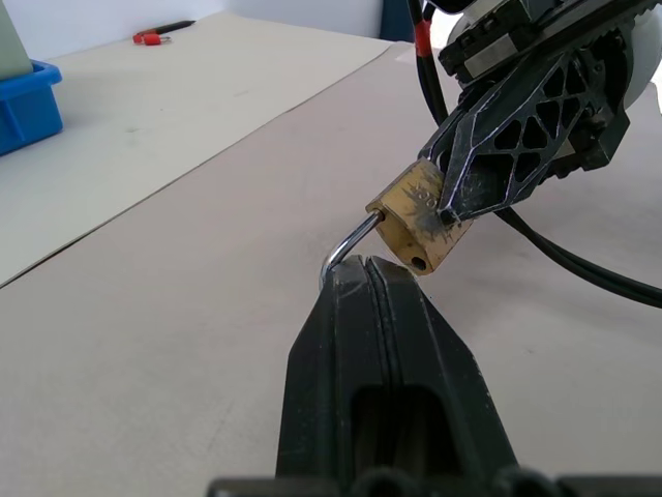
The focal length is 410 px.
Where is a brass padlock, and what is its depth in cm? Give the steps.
Pixel: (412, 230)
Opposite edges: (391, 183), (451, 249)
Size in the image = sqrt((451 - 391)**2 + (249 - 183)**2) = 89 px
Physical size ~ 2.3 cm
Depth = focal length * physical size / size in the image = 410 * 2.3 / 89 = 10.6 cm
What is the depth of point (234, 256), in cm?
26.7
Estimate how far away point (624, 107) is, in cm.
13.4
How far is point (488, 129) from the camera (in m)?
0.103
